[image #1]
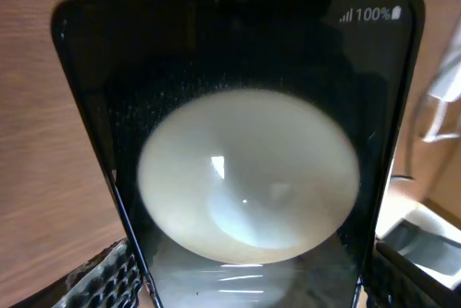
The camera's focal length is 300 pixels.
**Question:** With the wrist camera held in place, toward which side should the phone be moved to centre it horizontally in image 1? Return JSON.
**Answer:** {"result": "right"}

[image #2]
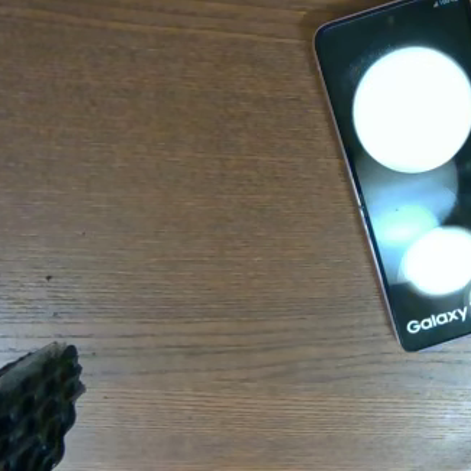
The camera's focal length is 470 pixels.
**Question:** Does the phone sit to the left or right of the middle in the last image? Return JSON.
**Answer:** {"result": "right"}

